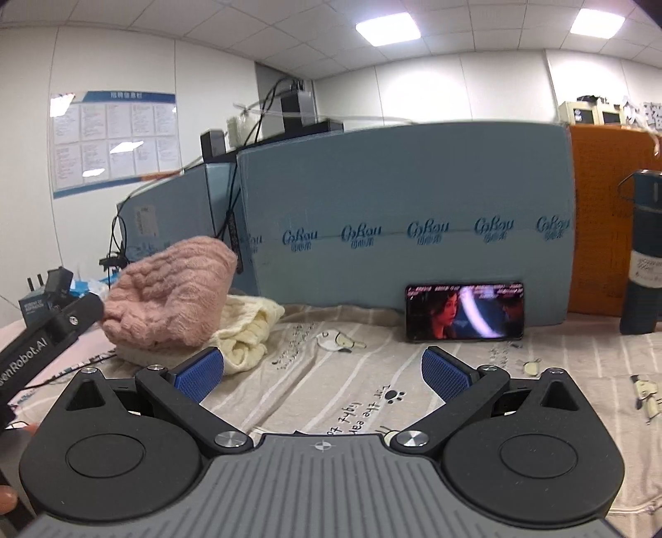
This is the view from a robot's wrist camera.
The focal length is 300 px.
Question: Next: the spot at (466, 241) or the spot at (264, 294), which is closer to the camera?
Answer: It looks like the spot at (466, 241) is nearer.

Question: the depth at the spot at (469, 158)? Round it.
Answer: It's roughly 0.32 m from the lens.

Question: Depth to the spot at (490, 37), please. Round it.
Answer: The spot at (490, 37) sits about 2.29 m away.

